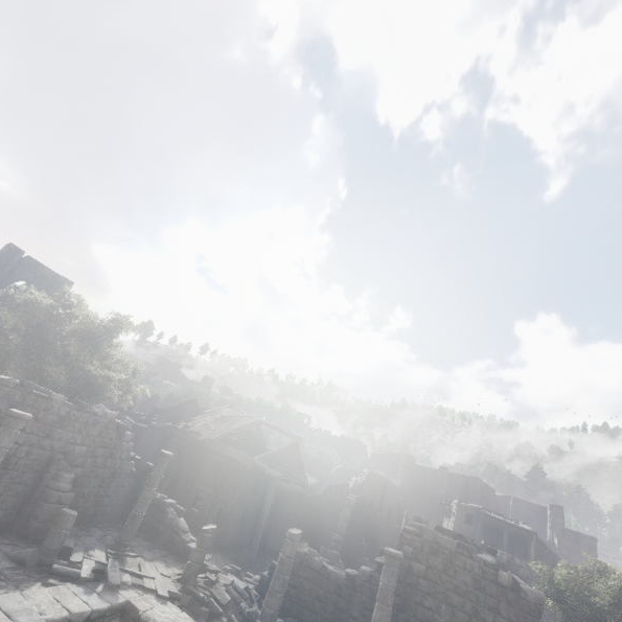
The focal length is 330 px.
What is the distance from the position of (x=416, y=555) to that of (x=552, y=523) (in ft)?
157

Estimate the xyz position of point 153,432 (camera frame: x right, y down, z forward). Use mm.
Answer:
(-14187, 10927, 29603)

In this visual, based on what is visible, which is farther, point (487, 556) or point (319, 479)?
point (319, 479)

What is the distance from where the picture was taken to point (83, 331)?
2293 centimetres

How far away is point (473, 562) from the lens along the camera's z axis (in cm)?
1253

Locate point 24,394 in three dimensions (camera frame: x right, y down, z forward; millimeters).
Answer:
(-10282, 3023, 11747)

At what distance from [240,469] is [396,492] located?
32640mm

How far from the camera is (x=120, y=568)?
446 inches

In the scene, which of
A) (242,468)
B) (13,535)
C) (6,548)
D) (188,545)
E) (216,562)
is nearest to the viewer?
(6,548)

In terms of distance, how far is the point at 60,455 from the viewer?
12.9 meters

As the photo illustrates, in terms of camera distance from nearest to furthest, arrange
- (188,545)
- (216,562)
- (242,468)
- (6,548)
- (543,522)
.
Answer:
(6,548), (188,545), (216,562), (242,468), (543,522)

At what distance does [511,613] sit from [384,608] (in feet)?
16.0

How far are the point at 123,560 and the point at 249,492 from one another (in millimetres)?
11317

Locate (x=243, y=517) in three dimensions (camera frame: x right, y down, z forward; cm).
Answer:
(-475, 1440, 2303)

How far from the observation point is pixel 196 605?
37.0ft

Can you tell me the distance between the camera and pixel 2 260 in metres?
28.8

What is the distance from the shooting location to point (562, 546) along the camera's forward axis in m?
41.1

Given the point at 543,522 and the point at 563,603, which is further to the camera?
the point at 543,522

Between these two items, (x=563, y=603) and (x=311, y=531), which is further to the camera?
(x=311, y=531)

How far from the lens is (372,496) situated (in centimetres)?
3962

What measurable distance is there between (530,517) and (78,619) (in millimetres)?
62336

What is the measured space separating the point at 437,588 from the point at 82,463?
15019mm

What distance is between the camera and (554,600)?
21.7 metres
